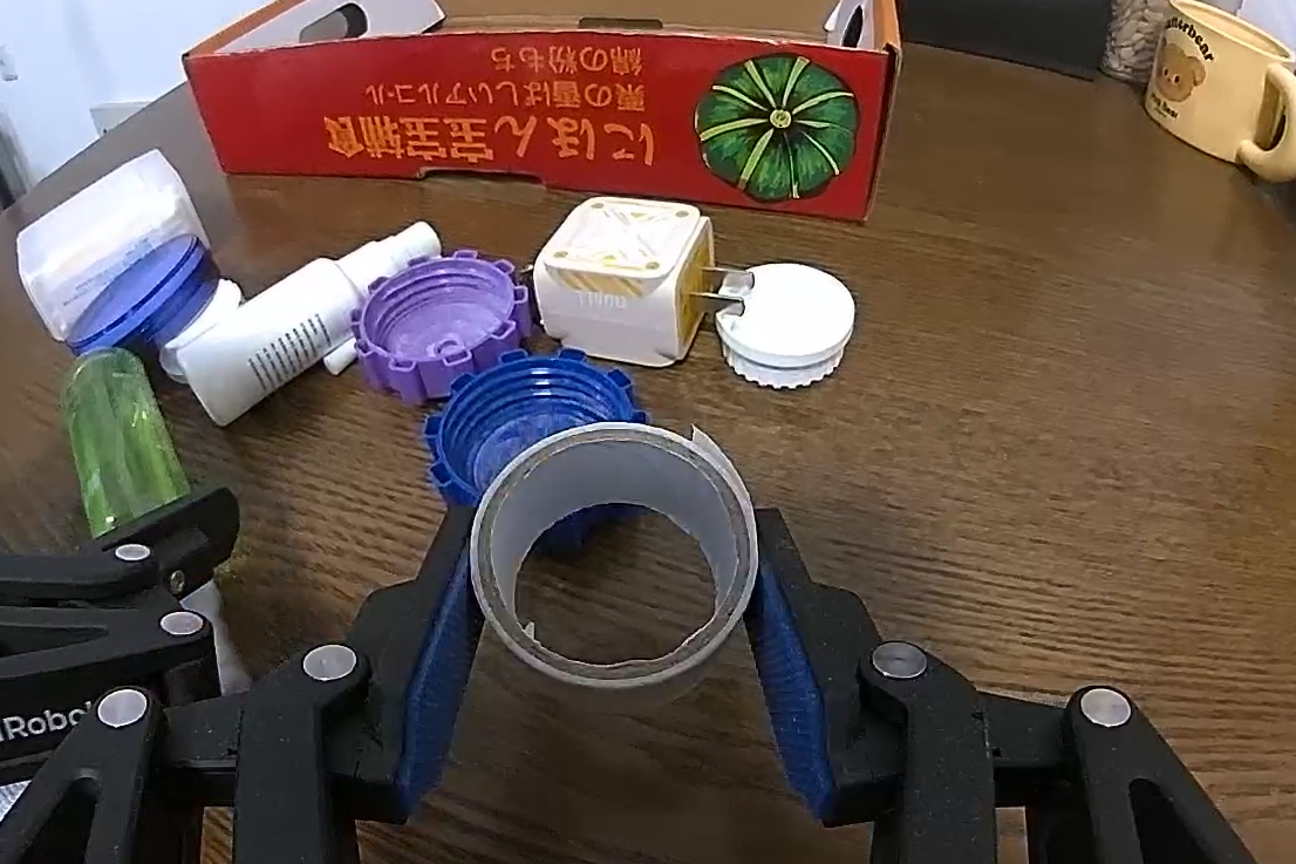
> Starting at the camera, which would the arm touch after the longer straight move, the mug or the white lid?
the mug
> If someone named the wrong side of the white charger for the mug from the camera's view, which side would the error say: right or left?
left
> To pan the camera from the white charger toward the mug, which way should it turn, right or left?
right
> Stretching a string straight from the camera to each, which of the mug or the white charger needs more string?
the mug
